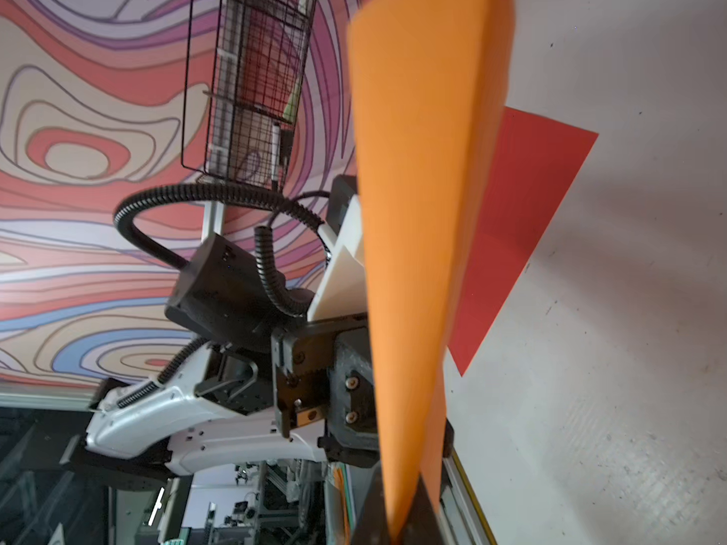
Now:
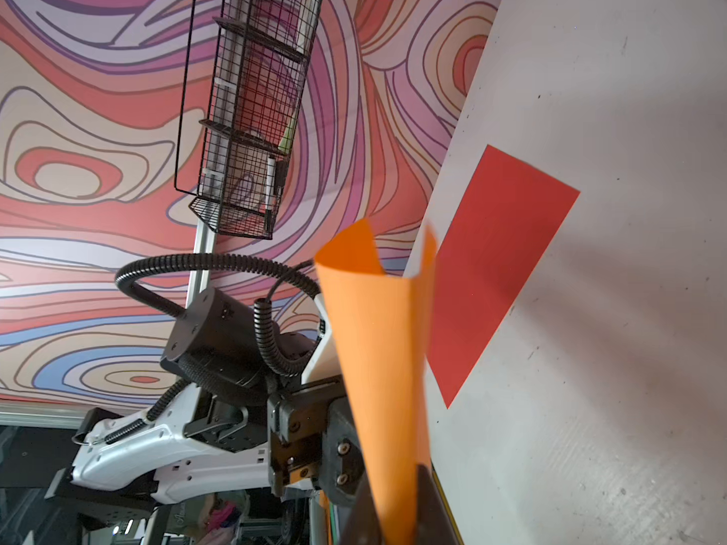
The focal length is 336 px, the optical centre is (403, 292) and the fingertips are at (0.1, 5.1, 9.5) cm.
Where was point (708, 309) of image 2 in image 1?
out of view
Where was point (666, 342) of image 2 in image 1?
[700, 273]
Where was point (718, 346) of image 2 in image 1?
out of view
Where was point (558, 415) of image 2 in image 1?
[581, 367]
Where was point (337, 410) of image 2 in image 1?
[344, 341]
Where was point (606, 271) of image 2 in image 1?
[630, 209]
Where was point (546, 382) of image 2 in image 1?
[567, 335]
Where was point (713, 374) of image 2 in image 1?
out of view
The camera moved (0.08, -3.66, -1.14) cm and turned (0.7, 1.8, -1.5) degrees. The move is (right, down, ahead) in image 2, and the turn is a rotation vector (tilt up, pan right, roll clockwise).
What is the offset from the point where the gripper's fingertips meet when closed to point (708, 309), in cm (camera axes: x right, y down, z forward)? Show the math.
In image 1: out of view, so can't triangulate
Depth ≈ 21.9 cm
Right of the camera ≈ 20.0 cm
Down from the camera ≈ 1.0 cm
Offset = (right, down, depth) − fingertips = (20.0, 1.0, 21.9) − (0.1, 5.1, 9.5) = (19.9, -4.1, 12.4) cm
Between the fingers? no
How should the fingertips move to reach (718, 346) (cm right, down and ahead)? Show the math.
In image 1: out of view, so can't triangulate
Depth ≈ 21.0 cm
Right of the camera ≈ 19.8 cm
Down from the camera ≈ 3.2 cm
Offset = (right, down, depth) − fingertips = (19.8, 3.2, 21.0) − (0.1, 5.1, 9.5) = (19.7, -1.9, 11.5) cm
Between the fingers? no
